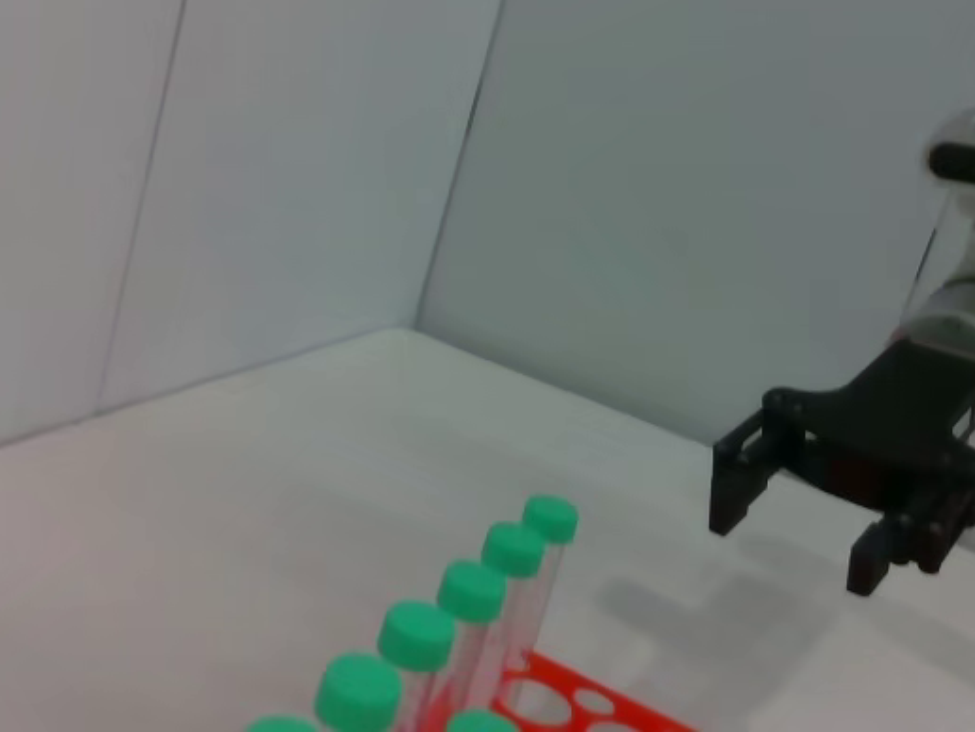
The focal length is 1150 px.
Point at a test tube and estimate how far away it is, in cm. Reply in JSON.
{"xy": [361, 685], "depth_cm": 29.1}
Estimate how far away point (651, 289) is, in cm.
94.6
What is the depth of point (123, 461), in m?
0.61
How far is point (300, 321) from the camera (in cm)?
82.3
